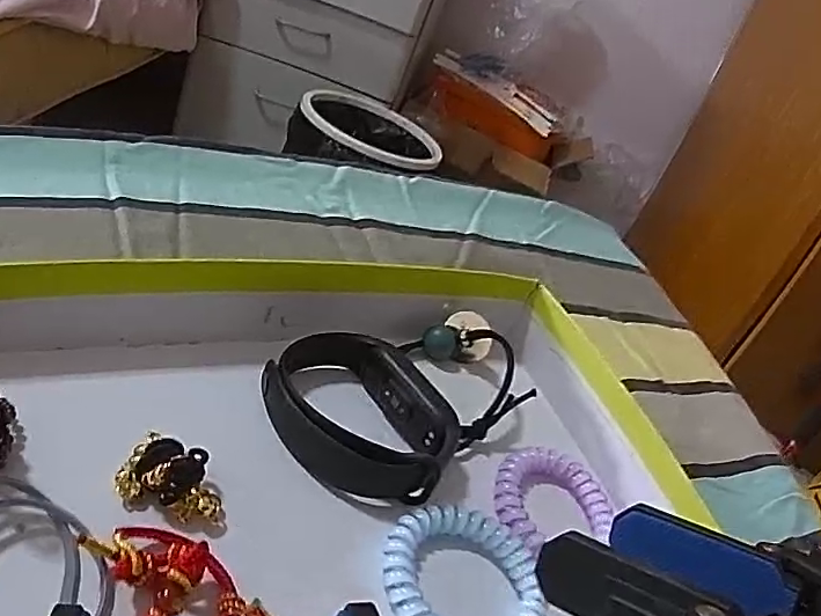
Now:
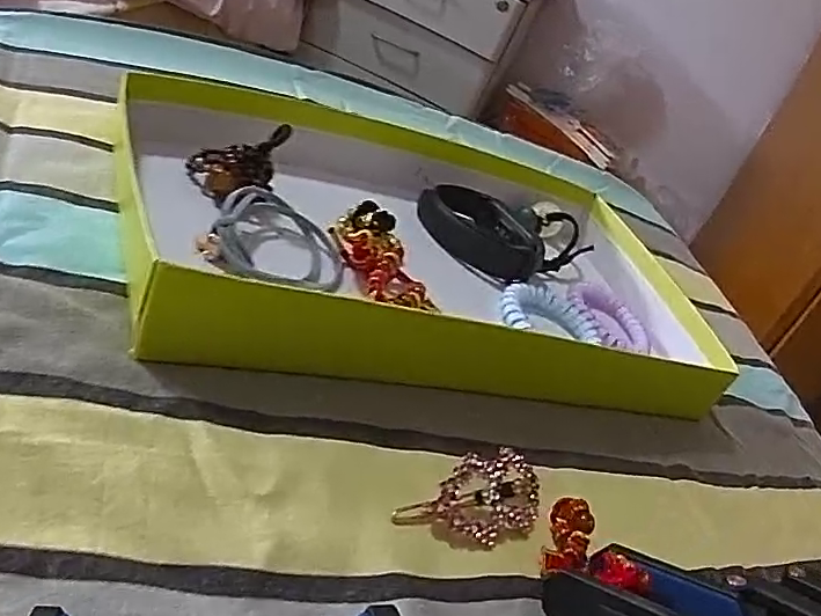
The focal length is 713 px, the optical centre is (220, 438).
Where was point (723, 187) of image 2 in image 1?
[677, 138]
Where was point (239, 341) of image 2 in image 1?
out of view
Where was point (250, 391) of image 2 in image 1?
out of view
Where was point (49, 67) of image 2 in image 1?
out of view
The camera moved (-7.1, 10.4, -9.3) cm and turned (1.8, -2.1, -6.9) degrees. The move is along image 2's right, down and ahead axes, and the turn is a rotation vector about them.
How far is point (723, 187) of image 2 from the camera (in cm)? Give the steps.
Same point in image 1: (677, 138)
Lens distortion: too large to triangulate
Depth by eye ≈ 136.5 cm
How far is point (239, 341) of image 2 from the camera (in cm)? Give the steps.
Same point in image 1: out of view, so can't triangulate
Depth by eye ≈ 20.6 cm
